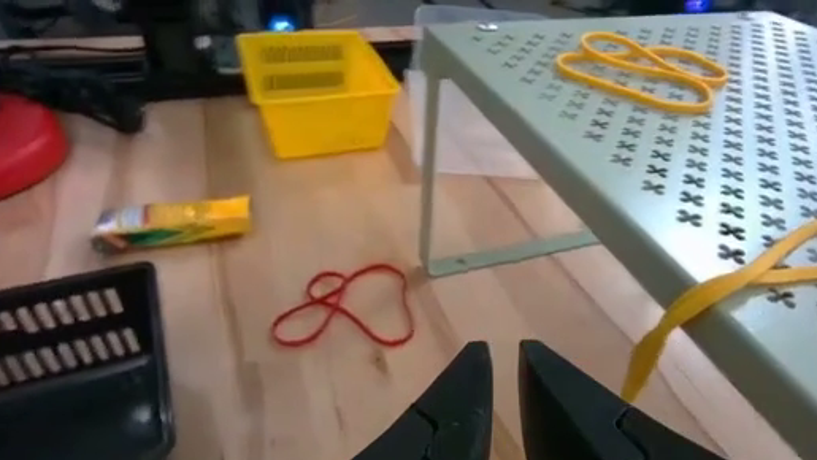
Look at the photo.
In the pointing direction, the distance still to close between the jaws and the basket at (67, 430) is 103 millimeters.
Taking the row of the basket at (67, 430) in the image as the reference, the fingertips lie above it.
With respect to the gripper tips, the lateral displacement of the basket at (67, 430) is 197 millimeters to the left.
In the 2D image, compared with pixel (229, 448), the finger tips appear higher.
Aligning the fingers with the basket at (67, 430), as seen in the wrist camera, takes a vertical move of 93 millimeters down.
